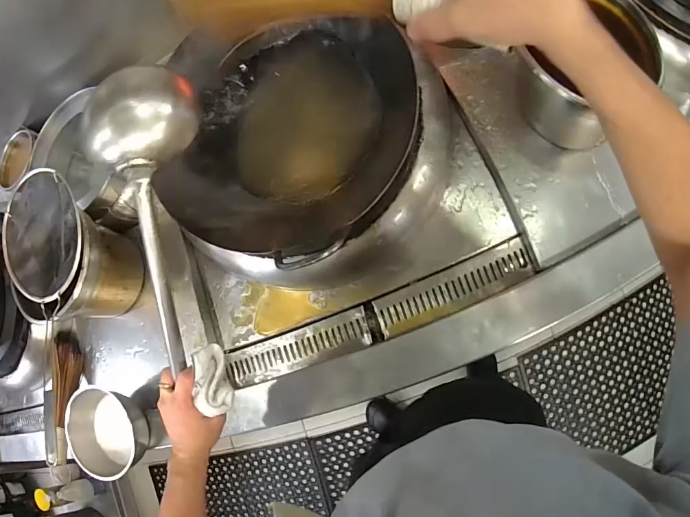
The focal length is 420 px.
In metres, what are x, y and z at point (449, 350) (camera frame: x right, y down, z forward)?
(0.160, 0.133, 0.604)

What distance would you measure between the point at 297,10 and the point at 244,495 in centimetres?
153.9

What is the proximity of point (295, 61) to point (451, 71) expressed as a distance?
27.5 centimetres

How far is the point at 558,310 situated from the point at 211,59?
2.192ft

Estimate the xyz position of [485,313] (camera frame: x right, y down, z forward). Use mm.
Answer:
(213, 81, 600)

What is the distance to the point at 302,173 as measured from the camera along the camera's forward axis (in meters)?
0.63

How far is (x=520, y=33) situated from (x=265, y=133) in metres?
0.50

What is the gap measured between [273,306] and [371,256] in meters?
0.20

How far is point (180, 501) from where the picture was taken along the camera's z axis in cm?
41.7

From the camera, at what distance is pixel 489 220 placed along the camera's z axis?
2.180ft

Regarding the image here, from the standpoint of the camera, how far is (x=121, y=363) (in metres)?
0.75

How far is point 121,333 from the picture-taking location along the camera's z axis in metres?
0.76

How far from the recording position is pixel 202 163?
0.66 m

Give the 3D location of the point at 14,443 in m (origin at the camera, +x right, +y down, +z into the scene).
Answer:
(-0.826, 0.523, 0.777)

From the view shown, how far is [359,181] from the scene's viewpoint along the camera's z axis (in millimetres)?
577

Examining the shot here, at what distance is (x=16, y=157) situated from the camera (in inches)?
33.49

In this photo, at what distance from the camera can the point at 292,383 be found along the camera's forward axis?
0.63 meters
